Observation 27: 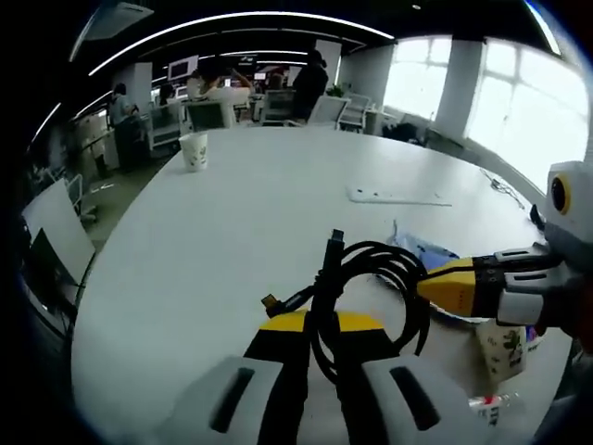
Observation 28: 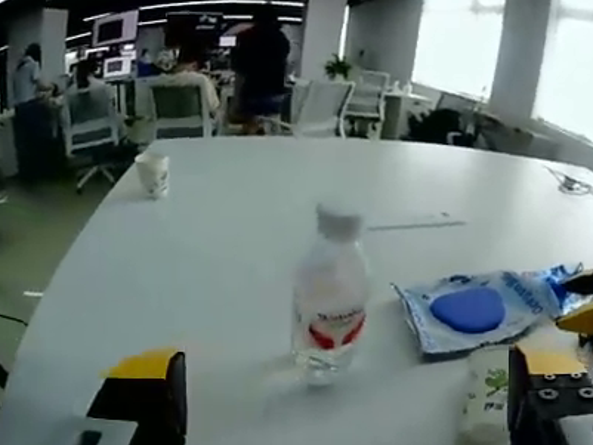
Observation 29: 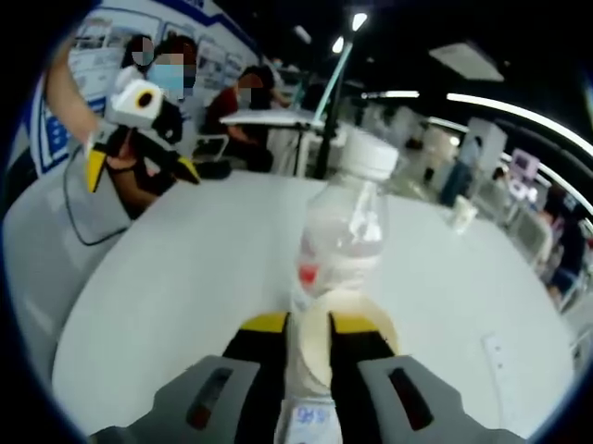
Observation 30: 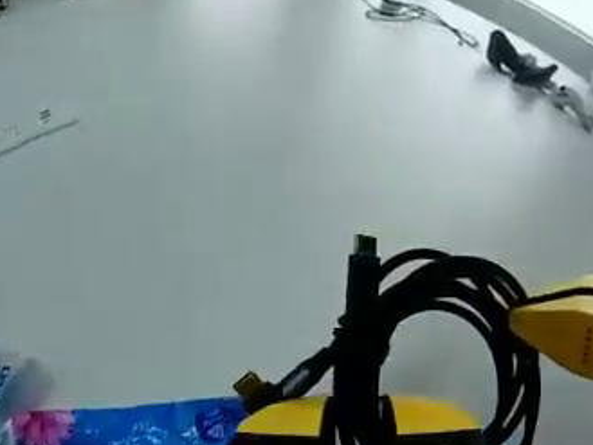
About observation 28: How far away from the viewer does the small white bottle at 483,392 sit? 20.0 cm
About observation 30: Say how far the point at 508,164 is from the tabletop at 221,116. 34.1 cm
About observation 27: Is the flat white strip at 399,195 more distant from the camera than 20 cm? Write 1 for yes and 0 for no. 1
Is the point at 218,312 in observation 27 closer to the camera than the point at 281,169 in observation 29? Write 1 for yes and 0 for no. 1
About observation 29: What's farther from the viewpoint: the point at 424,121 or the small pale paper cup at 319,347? the point at 424,121
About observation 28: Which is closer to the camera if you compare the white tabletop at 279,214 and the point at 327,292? the point at 327,292
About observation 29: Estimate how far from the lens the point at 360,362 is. 6.1 cm
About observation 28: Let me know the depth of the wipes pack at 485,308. 33.4 cm
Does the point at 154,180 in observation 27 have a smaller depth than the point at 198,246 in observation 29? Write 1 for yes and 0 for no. 0
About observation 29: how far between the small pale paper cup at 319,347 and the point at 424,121 532.1 cm
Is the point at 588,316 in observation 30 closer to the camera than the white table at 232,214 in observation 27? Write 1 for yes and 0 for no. 1
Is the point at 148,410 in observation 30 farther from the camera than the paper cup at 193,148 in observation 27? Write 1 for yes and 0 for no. 0
